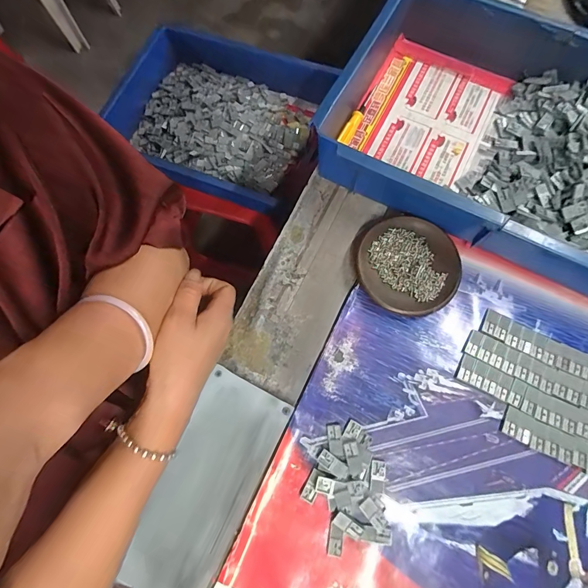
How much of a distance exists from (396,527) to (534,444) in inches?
6.26

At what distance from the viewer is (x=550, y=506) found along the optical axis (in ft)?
1.085

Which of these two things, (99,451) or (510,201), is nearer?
(99,451)

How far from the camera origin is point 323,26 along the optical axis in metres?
1.428

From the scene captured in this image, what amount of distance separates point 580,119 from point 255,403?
1.625ft

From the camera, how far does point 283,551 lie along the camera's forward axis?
1.052ft

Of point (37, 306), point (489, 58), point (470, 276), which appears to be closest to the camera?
point (37, 306)

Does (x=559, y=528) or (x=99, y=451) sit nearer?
(x=99, y=451)

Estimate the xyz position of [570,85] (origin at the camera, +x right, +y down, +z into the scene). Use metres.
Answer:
(0.341, -0.257, 0.432)

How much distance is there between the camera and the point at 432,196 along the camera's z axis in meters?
0.344

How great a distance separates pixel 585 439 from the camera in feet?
1.133

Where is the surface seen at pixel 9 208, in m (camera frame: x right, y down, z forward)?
(-0.157, -0.047, 0.193)

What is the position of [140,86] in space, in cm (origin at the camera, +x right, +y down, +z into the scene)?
(-29.9, -40.6, 68.4)

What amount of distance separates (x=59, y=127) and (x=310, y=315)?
26.8 cm

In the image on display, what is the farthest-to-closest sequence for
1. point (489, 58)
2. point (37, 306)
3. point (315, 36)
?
1. point (315, 36)
2. point (489, 58)
3. point (37, 306)

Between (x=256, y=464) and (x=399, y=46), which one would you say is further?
(x=399, y=46)

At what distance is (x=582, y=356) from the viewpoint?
1.208ft

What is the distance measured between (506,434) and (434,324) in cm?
12.7

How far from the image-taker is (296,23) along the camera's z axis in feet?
4.782

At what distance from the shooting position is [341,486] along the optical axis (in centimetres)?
32.9

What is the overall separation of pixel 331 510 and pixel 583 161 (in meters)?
0.472

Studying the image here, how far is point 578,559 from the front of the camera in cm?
31.8

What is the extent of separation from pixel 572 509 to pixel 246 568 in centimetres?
30.8
